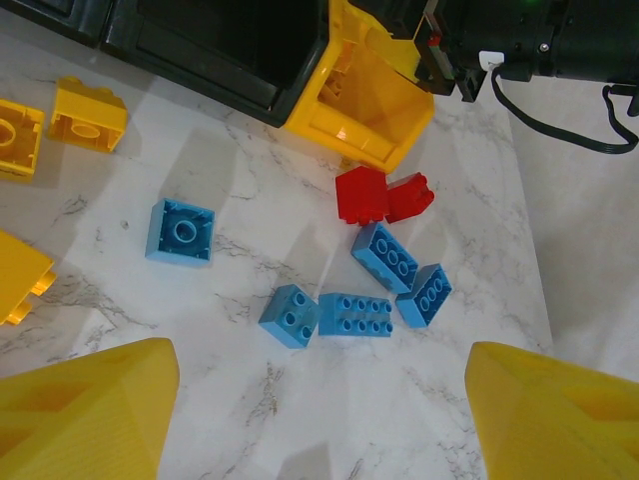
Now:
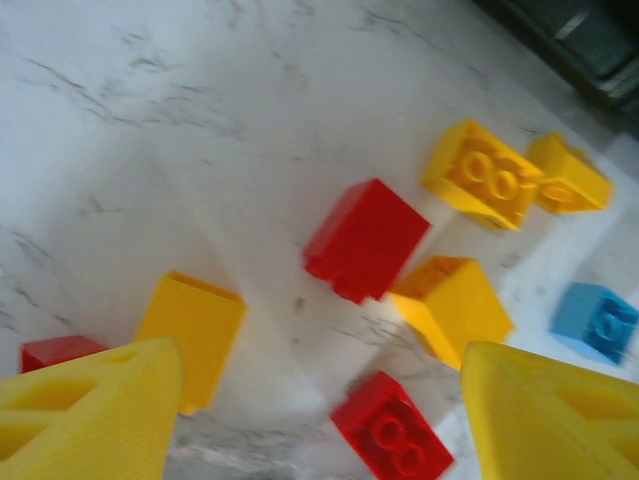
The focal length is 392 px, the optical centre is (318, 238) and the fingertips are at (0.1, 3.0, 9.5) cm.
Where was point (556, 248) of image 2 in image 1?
[128, 182]
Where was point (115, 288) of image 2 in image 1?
out of view
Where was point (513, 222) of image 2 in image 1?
[26, 165]
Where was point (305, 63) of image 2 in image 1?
out of view
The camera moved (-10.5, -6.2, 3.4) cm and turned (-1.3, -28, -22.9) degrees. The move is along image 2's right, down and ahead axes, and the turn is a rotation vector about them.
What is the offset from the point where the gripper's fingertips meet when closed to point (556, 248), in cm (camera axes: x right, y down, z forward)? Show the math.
In image 1: (128, 182)
Lens distortion: small
Corrected for the turn = (128, 182) rotated by (1.3, 28, 22.9) degrees = (362, 151)
Disparity in x = 362 − 556 = -194 px
Pixels from centre = 362 − 318 = 44 px
Depth = (focal length × move right − pixels from centre × move ahead) / disparity = (392 × (-10.5) − 44 × 3.4) / (-194) = (-4116 − 149.6) / (-194) = -4265.6 / (-194) = 22.0 cm
Right of the camera = (x − centre x) × depth / focal length = (556 − 318) × 22.0 / 392 = 13.4 cm
Down from the camera = (y − centre y) × depth / focal length = (248 − 238) × 22.0 / 392 = 0.6 cm
From the fingertips = (right, down, depth) − fingertips = (13.4, 0.6, 22.0) − (0.1, 3.0, 9.5) = (13.3, -2.4, 12.5) cm
Between the fingers? no
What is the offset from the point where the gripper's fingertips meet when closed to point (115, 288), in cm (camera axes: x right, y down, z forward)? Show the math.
In image 1: out of view, so can't triangulate
Estimated depth ≈ 15.5 cm
Right of the camera = (x − centre x) × depth / focal length = (115 − 318) × 15.5 / 392 = -8.0 cm
Down from the camera = (y − centre y) × depth / focal length = (288 − 238) × 15.5 / 392 = 2.0 cm
From the fingertips = (right, down, depth) − fingertips = (-8.0, 2.0, 15.5) − (0.1, 3.0, 9.5) = (-8.1, -1.0, 6.0) cm
Between the fingers? no
